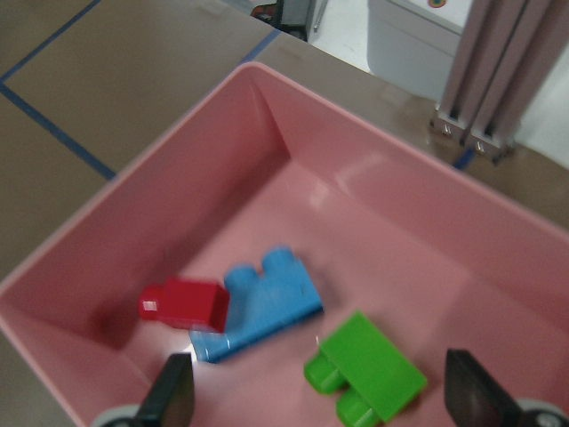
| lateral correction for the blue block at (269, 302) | left |
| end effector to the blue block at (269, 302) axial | 5.2 inches |
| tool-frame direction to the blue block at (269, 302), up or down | down |
